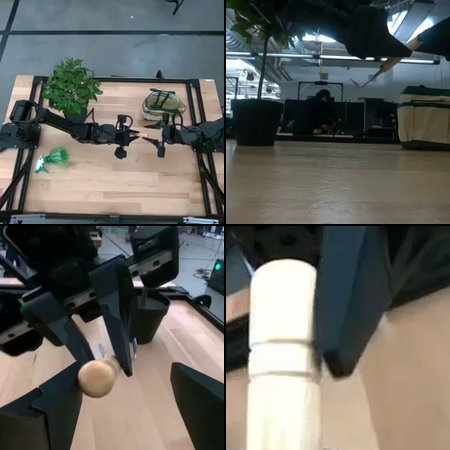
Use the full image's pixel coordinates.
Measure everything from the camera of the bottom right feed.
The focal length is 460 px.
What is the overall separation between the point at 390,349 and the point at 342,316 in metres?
0.322

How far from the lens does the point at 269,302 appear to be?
111 mm

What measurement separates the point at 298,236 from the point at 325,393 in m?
0.246

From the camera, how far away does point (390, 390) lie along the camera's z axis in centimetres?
38.3

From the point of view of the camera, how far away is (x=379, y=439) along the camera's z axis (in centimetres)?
34.8

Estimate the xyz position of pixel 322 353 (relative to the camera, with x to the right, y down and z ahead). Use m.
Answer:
(-0.004, 0.004, 0.105)

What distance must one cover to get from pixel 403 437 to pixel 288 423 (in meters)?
0.253

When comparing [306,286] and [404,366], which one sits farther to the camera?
[404,366]

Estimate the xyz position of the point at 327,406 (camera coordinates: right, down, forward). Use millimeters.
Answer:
(-9, 58, 395)

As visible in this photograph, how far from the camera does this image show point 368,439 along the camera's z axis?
351 millimetres

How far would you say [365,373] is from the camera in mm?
412

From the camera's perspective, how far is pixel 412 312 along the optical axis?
0.456 meters

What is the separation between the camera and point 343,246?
11.0 centimetres

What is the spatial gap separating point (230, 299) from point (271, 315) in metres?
0.534

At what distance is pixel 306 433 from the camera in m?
0.102
